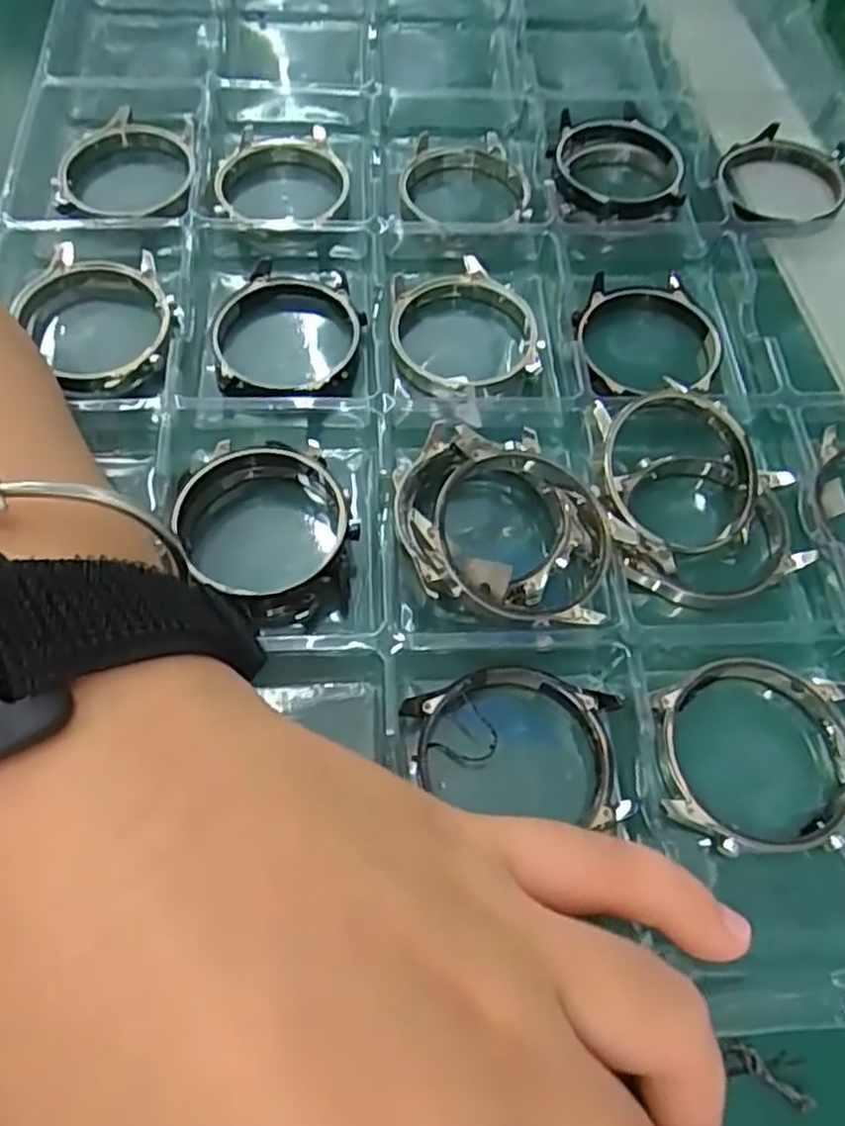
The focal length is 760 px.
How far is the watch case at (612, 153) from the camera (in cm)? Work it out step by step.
Endpoints: (553, 164), (684, 164)
Actual size ≈ 4.7 cm
Size in the image = 684 - 553 = 131 px
Distance from the camera = focal length × actual size / size in the image = 760 × 4.7 / 131 = 27.3 cm
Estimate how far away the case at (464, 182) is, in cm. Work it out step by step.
Endpoints: (399, 185), (530, 185)
Actual size ≈ 4.6 cm
Size in the image = 530 - 399 = 131 px
Distance from the camera = focal length × actual size / size in the image = 760 × 4.6 / 131 = 26.7 cm
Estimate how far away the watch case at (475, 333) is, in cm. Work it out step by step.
Endpoints: (389, 325), (537, 325)
Actual size ≈ 4.7 cm
Size in the image = 537 - 389 = 148 px
Distance from the camera = focal length × actual size / size in the image = 760 × 4.7 / 148 = 24.1 cm
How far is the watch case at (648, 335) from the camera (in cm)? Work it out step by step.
Endpoints: (575, 334), (719, 334)
Actual size ≈ 4.6 cm
Size in the image = 719 - 575 = 144 px
Distance from the camera = focal length × actual size / size in the image = 760 × 4.6 / 144 = 24.3 cm
